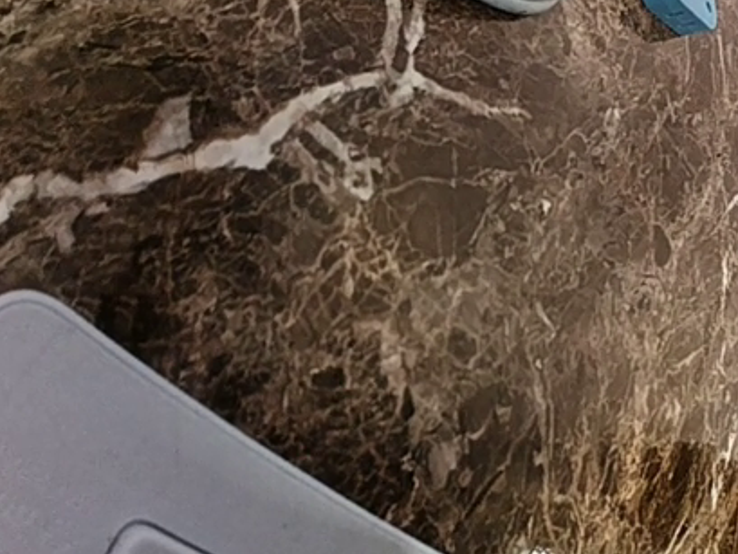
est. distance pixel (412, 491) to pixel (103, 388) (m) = 0.088
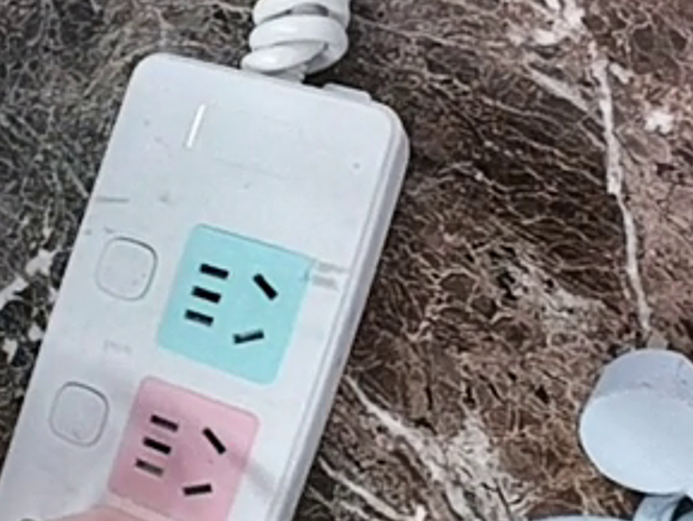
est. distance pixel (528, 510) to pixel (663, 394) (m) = 0.058
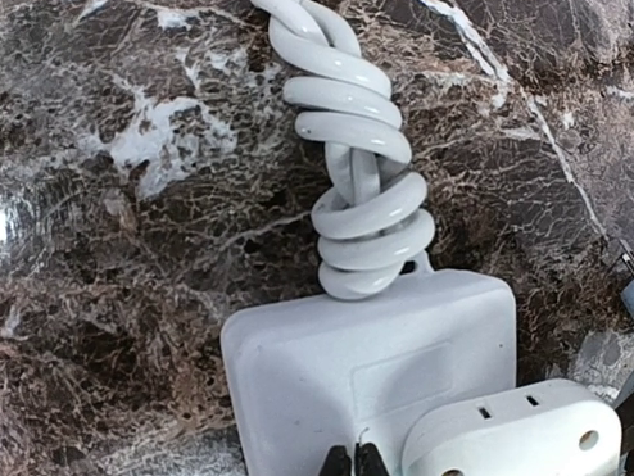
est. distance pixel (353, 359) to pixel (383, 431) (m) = 0.021
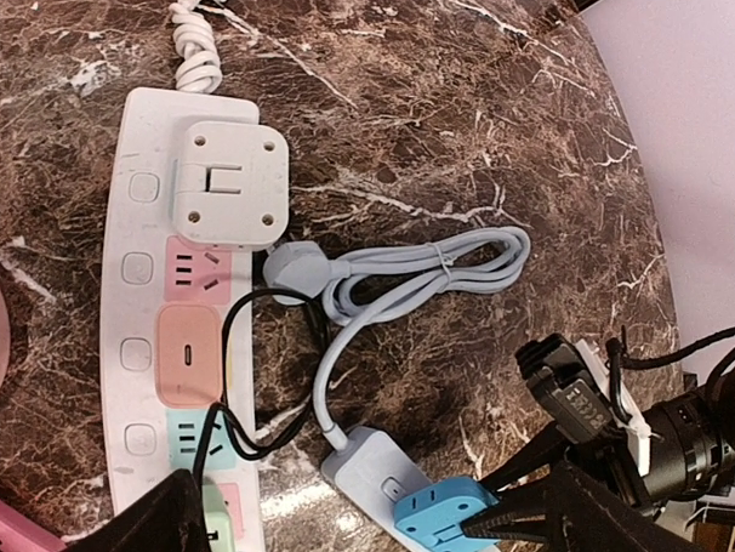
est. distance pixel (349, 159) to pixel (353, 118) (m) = 0.035
